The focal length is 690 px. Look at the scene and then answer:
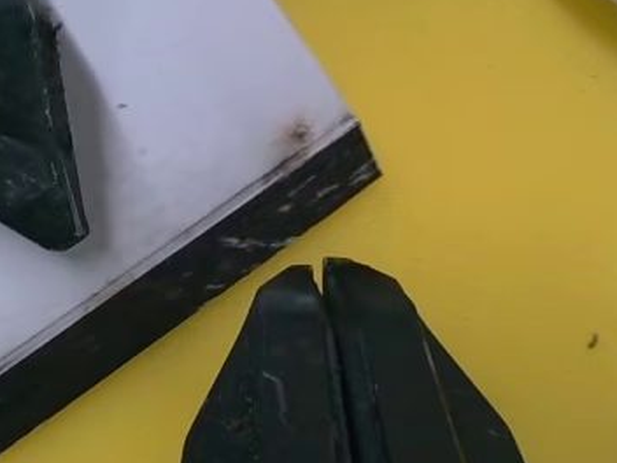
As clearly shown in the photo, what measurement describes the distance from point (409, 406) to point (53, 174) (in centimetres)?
5.4

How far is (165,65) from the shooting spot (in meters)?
0.102

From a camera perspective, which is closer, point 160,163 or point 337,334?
point 337,334

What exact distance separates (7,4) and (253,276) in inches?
2.14

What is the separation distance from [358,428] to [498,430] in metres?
0.014

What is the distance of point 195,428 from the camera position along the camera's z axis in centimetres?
6.7

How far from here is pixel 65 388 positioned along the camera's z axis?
0.340ft

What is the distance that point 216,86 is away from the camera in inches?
4.07

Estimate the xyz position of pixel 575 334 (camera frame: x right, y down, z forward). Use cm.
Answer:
(4.4, 1.7, 11.5)

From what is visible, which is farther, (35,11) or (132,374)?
(132,374)

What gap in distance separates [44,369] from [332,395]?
0.052 meters

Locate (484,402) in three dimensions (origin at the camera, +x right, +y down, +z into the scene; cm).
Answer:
(1.8, 1.7, 7.1)

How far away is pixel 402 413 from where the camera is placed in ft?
0.217

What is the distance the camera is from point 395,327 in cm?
7.6

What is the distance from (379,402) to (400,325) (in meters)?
0.011

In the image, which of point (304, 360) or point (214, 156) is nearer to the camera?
point (304, 360)

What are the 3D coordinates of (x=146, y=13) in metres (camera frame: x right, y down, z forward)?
(-0.025, -0.033, 0.102)

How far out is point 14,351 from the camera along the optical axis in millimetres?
97

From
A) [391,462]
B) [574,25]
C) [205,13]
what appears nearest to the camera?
[391,462]

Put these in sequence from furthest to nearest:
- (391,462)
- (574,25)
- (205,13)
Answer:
(574,25) → (205,13) → (391,462)

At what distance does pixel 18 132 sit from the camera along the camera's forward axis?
0.086 meters

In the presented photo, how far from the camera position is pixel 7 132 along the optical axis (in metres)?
0.086

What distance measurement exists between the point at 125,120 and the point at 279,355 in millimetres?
47
